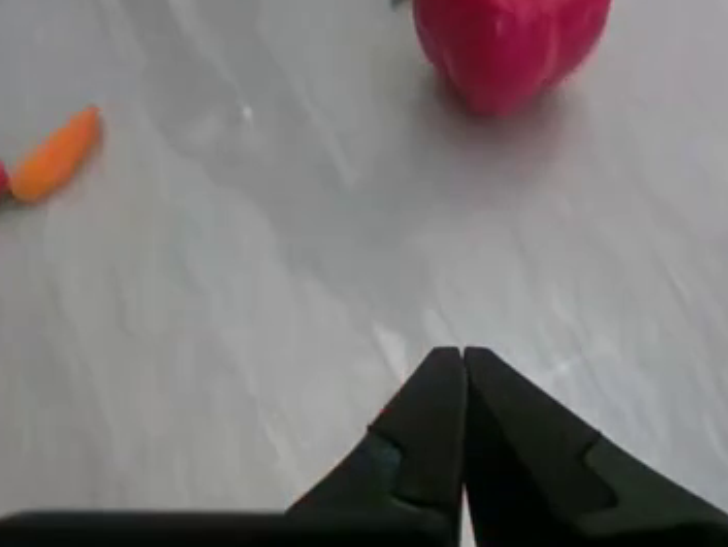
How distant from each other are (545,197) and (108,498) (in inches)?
7.96

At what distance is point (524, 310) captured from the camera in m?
0.257

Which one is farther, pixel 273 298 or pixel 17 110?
pixel 17 110

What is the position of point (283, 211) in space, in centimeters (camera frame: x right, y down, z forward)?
(-3.3, -2.6, 28.0)

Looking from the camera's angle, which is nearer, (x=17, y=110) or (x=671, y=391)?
(x=671, y=391)

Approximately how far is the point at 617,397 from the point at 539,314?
4.2 centimetres

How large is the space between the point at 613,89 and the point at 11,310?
27.6 cm

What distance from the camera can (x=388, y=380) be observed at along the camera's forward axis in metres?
0.246

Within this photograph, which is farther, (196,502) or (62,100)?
(62,100)

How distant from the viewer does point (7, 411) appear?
0.797ft

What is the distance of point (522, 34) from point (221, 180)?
0.450 feet

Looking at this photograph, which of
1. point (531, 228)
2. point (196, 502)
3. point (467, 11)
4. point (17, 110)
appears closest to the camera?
point (196, 502)

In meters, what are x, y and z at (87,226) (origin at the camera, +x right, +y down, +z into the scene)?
(-0.112, -0.020, 0.278)

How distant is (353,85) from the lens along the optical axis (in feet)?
1.023

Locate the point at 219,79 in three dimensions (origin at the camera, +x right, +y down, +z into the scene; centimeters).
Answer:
(-6.7, -9.1, 31.5)

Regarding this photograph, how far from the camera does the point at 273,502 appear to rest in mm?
227

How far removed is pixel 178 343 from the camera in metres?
0.254

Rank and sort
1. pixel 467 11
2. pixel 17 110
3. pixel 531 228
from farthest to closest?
1. pixel 17 110
2. pixel 531 228
3. pixel 467 11

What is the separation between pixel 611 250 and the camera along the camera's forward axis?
268 millimetres

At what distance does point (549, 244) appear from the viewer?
0.888 feet

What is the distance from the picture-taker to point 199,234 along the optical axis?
275mm

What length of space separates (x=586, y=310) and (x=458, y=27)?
4.77 inches
